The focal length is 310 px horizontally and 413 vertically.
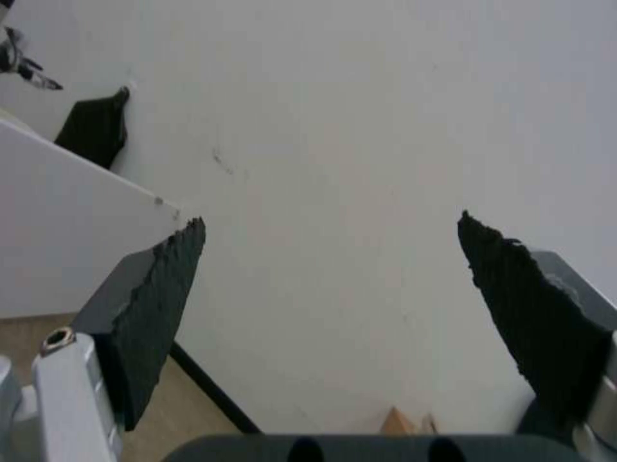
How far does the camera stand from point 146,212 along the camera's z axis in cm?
116.2

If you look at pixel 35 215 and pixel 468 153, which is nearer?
pixel 35 215

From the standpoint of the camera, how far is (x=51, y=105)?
1.48 m

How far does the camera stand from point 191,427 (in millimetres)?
1082

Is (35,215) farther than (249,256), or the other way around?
(249,256)

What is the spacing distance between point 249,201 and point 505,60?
1134 mm

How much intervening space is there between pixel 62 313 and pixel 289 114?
0.99 meters

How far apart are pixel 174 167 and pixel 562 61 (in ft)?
5.33

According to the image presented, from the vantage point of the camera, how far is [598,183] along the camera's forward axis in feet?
3.87

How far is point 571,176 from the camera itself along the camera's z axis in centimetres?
119.5

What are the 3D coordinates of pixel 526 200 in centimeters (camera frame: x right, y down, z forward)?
(84.9, -9.0, 121.2)

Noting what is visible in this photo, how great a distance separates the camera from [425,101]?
1282 mm

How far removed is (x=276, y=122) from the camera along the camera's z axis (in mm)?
1349

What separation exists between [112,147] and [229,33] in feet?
2.13

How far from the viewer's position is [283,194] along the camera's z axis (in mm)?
1325

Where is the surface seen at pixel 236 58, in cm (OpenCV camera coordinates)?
(-32.6, -58.1, 138.9)

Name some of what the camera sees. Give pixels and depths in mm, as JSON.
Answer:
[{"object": "wall", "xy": [334, 128], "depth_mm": 1320}]
